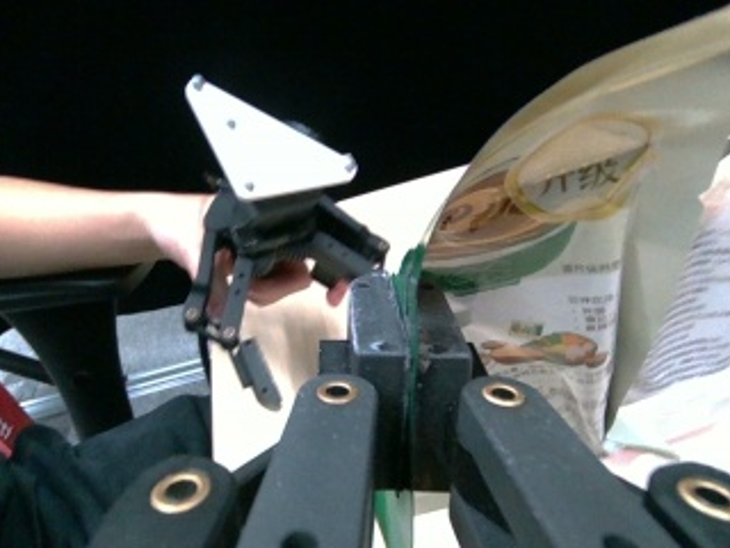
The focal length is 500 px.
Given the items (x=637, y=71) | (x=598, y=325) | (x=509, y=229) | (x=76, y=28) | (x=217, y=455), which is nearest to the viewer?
(x=637, y=71)

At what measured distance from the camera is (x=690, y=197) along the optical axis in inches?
5.01

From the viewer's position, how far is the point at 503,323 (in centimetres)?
15.7

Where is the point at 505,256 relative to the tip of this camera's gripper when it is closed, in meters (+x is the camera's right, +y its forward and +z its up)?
(0.032, 0.014, 0.011)

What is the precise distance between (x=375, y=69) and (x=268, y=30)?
0.221 meters

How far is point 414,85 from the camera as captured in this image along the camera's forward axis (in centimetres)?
102.8

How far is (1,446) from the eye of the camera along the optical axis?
99.9cm

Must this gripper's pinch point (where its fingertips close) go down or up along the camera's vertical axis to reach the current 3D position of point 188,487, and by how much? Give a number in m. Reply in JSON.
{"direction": "down", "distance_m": 0.017}

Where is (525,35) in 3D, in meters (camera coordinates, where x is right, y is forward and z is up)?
(0.329, 1.029, 0.489)

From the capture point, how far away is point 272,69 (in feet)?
3.162

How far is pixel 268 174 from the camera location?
24.6 centimetres

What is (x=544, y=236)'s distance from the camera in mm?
123

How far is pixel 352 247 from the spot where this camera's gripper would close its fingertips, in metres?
0.196

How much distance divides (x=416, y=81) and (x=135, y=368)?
1.065m

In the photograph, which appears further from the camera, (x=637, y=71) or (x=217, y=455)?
(x=217, y=455)

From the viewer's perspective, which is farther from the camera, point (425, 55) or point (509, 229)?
point (425, 55)

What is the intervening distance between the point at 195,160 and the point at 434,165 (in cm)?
52.9

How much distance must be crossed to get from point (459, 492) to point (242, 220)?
8.90 inches

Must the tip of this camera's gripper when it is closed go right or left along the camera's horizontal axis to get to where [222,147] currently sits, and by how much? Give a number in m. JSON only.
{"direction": "left", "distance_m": 0.075}

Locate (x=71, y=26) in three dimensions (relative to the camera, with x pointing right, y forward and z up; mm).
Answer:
(-538, 879, 455)

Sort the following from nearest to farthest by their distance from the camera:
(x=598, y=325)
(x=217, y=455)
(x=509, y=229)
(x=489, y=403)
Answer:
(x=489, y=403), (x=509, y=229), (x=598, y=325), (x=217, y=455)

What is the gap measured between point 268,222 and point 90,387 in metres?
0.357

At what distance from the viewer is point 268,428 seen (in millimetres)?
331

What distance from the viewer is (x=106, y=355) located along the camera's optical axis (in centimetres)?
50.2

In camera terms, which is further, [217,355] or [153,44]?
[153,44]

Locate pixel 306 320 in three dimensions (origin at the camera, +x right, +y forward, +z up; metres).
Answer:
(-0.050, 0.419, -0.040)

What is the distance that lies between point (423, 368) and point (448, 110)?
3.521ft
